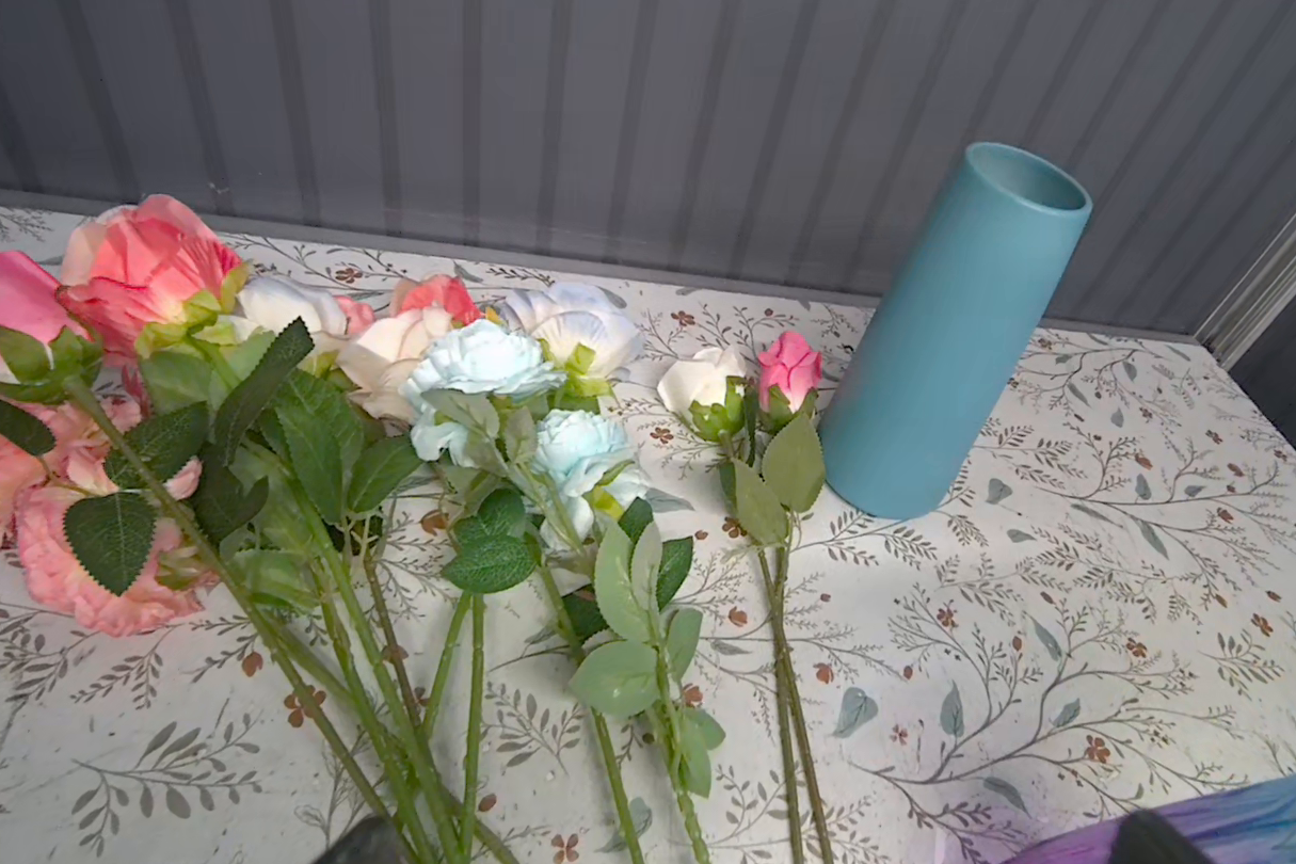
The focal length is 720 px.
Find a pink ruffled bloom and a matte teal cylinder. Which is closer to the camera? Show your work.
Pink ruffled bloom: at (793, 366), depth ≈ 49.1 cm
Matte teal cylinder: at (963, 307), depth ≈ 38.6 cm
Depths: 38.6 < 49.1
Closer to the camera: matte teal cylinder
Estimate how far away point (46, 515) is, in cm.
28.1
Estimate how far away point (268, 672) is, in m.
0.322
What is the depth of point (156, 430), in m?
0.324
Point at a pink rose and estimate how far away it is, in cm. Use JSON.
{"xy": [153, 268], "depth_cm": 32.3}
